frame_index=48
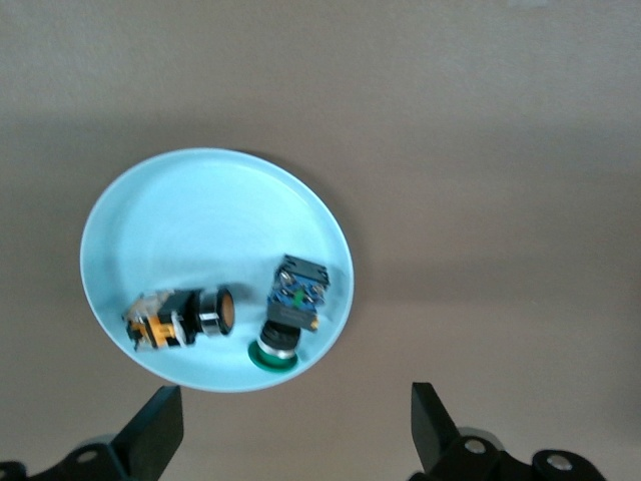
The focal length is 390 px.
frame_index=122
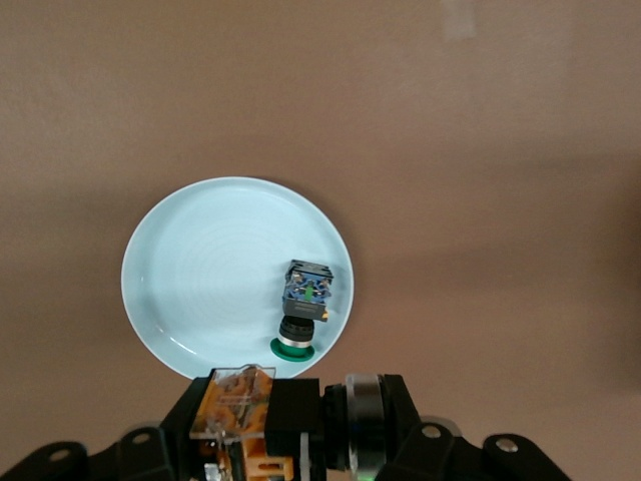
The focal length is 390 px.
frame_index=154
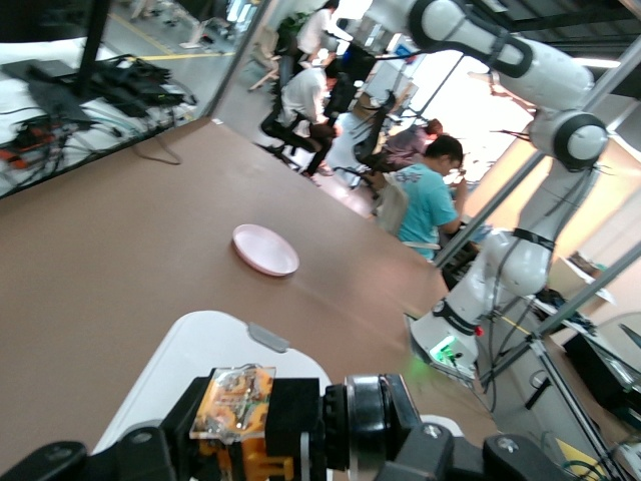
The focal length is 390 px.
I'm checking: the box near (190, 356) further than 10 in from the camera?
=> Yes.
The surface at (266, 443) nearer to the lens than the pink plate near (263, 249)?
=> Yes.
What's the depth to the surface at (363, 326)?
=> About 40.4 in.
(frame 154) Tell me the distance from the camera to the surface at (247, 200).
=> About 47.4 in.
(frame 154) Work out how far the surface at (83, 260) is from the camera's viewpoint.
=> About 26.3 in.
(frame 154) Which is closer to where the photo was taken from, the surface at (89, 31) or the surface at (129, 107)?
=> The surface at (89, 31).
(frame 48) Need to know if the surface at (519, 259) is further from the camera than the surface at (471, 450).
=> Yes.
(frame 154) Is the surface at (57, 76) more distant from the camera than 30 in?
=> Yes.
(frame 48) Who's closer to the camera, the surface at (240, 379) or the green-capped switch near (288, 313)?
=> The green-capped switch near (288, 313).
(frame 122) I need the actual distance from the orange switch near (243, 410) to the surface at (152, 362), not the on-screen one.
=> About 10.2 in.
